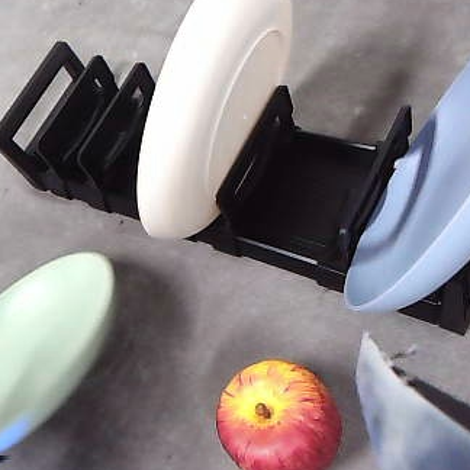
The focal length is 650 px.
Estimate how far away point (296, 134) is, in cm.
52.6
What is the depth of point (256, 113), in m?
0.464
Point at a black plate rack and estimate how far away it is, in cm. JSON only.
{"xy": [299, 192], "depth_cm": 51.5}
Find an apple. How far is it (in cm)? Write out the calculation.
Location: (277, 424)
Endpoints: (225, 450), (331, 396)
Span in pixels = sqrt((331 - 225)^2 + (450 - 396)^2) = 119 px
True span: about 7.0 cm
Depth = focal length * true span / span in pixels = 650 * 7.0 / 119 = 38.2 cm
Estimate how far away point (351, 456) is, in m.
0.411
